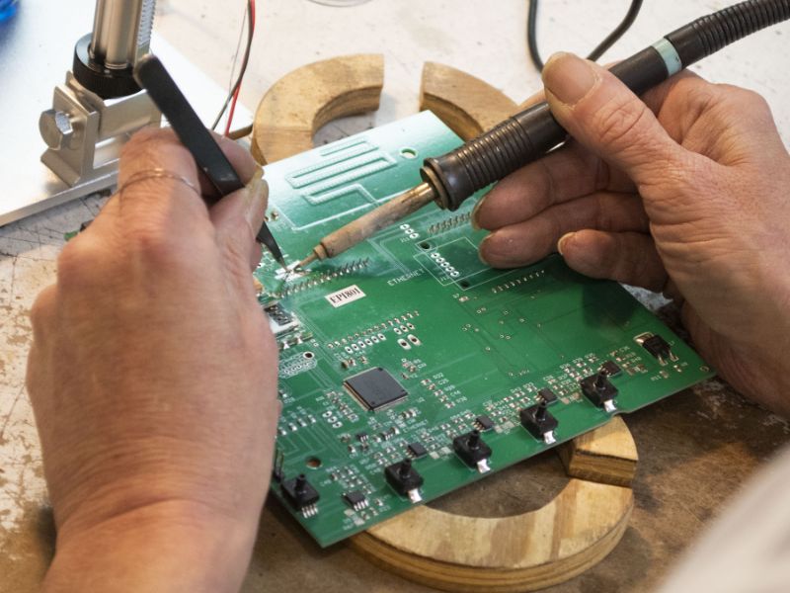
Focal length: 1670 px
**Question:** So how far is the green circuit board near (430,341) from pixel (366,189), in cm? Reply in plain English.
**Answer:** Measured point to point, the green circuit board near (430,341) and pixel (366,189) are 8.1 cm apart.

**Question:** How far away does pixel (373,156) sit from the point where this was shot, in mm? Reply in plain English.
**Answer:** The estimated depth of pixel (373,156) from the camera is 631 mm.

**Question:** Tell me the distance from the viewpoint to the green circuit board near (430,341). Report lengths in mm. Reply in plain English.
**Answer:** The green circuit board near (430,341) sits 560 mm from the camera.

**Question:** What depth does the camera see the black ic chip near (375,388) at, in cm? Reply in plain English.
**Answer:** The black ic chip near (375,388) appears at a camera distance of 53.7 cm.

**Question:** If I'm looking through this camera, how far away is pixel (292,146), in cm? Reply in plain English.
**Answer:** In this image, the depth of pixel (292,146) is roughly 63.9 cm.

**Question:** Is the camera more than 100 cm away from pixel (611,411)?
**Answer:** No

